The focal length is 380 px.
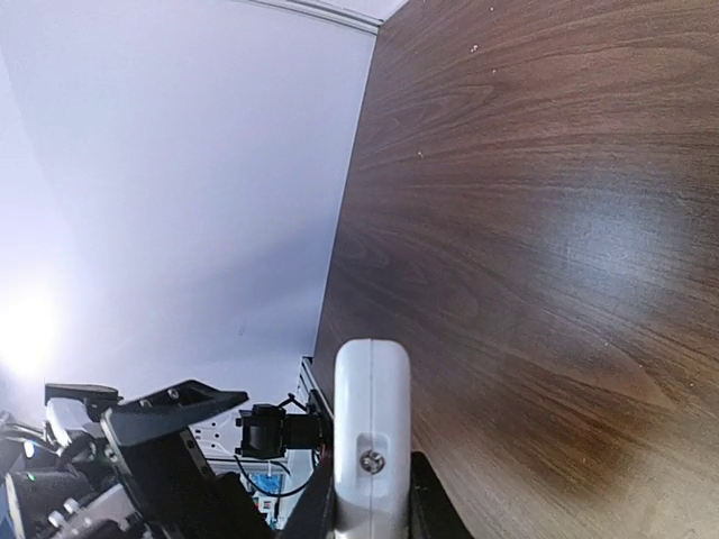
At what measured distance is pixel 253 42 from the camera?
0.633 meters

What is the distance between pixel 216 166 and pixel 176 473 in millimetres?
593

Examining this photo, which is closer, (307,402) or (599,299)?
(599,299)

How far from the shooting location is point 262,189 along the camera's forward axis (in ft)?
2.282

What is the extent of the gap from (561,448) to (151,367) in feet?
2.451

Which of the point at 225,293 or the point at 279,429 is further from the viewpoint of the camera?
the point at 225,293

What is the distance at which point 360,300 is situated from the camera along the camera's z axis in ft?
1.793

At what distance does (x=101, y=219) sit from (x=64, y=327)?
0.792ft

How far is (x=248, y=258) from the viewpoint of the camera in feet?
2.338

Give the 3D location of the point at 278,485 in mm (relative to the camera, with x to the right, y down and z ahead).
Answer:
(-233, 586, 891)

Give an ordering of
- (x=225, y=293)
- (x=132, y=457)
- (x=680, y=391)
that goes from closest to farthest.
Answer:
(x=680, y=391) → (x=132, y=457) → (x=225, y=293)

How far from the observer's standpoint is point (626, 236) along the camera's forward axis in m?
0.183

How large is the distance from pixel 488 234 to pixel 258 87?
1.845 ft

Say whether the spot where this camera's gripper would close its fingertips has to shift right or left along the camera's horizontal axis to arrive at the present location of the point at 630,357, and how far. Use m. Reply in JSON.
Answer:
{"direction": "right", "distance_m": 0.144}

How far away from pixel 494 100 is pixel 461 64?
9.1 cm

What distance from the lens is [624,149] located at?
18.6cm

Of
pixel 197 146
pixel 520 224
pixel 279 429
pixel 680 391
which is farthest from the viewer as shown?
pixel 197 146

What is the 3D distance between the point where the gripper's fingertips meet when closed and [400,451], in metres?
0.029

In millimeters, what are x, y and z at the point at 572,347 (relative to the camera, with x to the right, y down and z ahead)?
(129, 50, 210)

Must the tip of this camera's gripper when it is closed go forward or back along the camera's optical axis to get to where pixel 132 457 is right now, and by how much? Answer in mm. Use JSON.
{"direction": "forward", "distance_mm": 70}

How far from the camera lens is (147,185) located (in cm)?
62.2

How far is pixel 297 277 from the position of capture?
2.463 ft

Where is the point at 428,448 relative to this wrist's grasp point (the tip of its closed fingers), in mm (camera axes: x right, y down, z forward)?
(60, 120, 243)

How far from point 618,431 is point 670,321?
2.65 inches

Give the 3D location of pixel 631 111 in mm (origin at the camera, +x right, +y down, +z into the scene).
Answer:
(162, -95, 179)

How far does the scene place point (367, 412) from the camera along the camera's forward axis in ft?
0.236

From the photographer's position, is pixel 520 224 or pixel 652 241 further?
pixel 520 224
